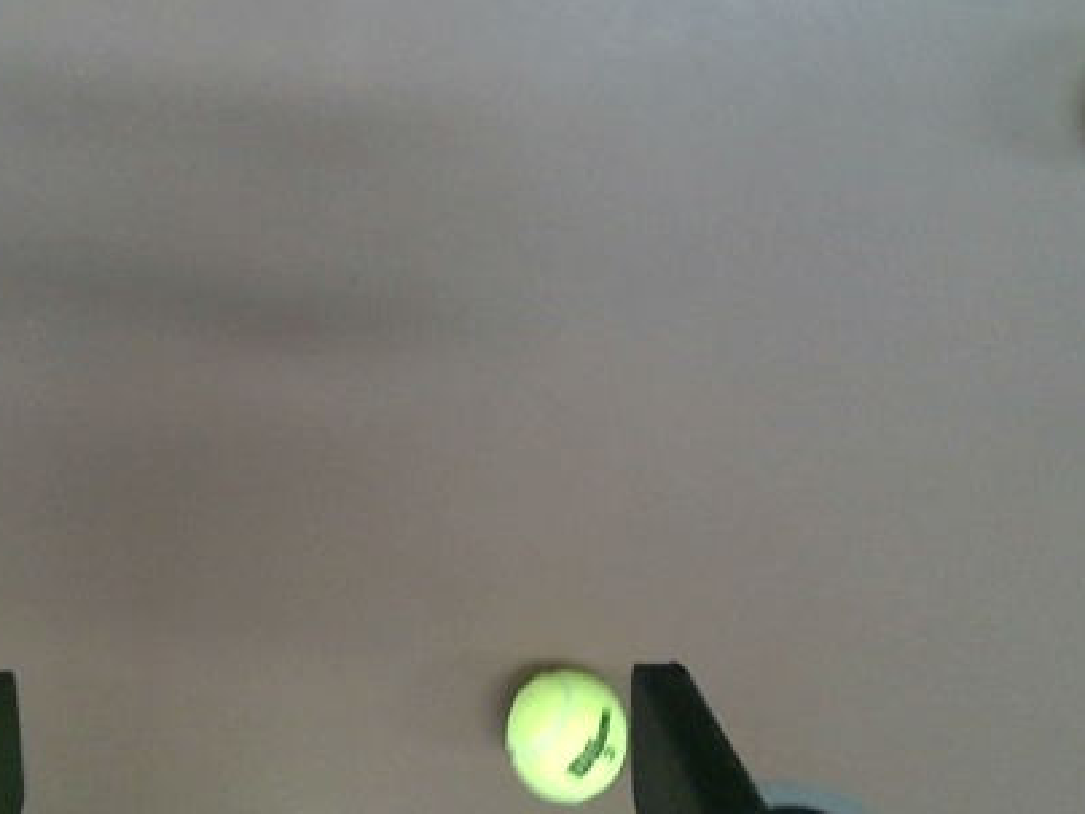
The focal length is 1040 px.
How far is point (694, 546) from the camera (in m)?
0.591
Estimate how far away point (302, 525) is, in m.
0.613
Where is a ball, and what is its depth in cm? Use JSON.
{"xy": [565, 715], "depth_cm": 57.6}
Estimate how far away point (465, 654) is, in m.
0.626
